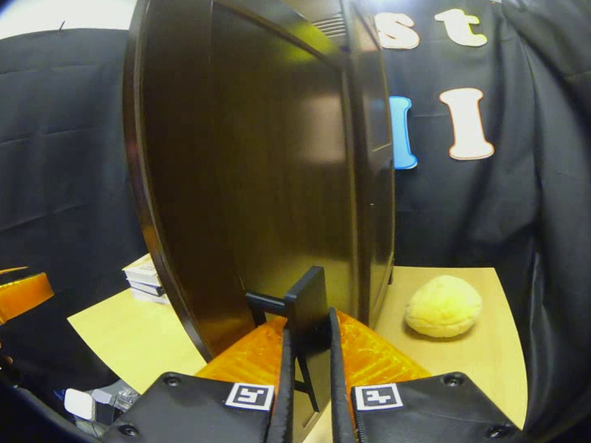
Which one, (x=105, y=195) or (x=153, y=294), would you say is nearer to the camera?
(x=153, y=294)

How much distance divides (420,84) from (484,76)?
0.251 metres

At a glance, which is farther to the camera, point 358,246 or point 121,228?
point 121,228

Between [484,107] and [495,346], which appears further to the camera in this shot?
[484,107]

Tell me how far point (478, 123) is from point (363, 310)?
2.526ft

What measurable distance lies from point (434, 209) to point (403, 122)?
1.179 ft

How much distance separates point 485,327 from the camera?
414mm

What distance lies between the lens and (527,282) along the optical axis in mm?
592

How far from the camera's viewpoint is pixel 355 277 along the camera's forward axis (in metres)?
0.347

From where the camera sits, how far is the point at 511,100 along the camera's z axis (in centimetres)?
55.1

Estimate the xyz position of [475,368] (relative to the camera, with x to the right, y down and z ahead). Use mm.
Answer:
(318, 317, 323)

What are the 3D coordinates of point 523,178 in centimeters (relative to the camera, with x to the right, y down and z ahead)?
(72.4, -14.2, 59.4)

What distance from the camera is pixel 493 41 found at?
1.671ft

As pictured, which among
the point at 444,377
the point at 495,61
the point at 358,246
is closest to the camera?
the point at 444,377

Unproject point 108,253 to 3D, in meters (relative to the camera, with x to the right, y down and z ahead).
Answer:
(-0.835, 0.178, 0.950)

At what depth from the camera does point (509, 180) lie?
24.94 inches

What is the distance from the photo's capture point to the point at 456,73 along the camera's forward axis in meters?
0.642

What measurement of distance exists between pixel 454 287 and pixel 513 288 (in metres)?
0.508

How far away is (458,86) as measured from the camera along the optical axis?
655 mm

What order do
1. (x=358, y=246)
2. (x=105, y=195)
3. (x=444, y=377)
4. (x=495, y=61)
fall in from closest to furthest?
(x=444, y=377) < (x=358, y=246) < (x=495, y=61) < (x=105, y=195)

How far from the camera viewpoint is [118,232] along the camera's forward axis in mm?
963

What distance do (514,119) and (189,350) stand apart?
3.886ft

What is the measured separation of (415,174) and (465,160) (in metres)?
0.188
